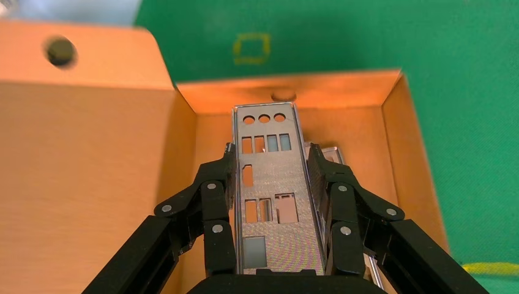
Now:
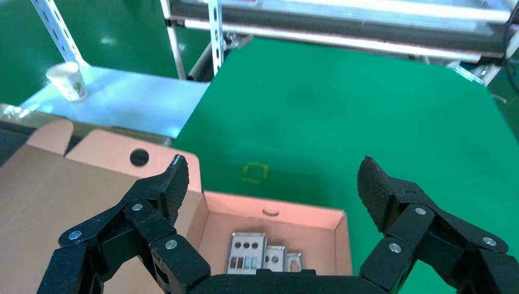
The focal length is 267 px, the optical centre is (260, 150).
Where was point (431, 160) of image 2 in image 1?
out of view
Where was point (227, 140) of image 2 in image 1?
[203, 10]
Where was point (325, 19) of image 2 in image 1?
out of view
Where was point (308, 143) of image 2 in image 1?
out of view
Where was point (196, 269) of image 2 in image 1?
on the gripper
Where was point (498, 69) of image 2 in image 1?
out of view
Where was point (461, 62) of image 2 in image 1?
out of view
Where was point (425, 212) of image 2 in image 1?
on the gripper
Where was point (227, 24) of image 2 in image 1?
out of view
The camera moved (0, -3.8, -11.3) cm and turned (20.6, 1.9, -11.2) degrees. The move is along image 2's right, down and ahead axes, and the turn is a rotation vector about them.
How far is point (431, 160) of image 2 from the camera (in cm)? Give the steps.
In image 1: out of view, so can't triangulate
Depth by eye ≈ 43.8 cm
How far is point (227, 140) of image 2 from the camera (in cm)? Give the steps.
In image 1: (203, 10)
Lens distortion: small
With the camera's turn undone = (203, 10) rotated by (-20.6, -1.9, 11.2) degrees = (217, 108)
Parallax in y = 108 - 140 = -32 px
Pixels from centre = 108 - 150 = -42 px
Depth = (focal length * move down - pixels from centre * move ahead) / parallax = (267 * (-3.8) - (-42) * (-11.3)) / (-32) = (-1014.6 - 474.6) / (-32) = -1489.2 / (-32) = 46.5 cm
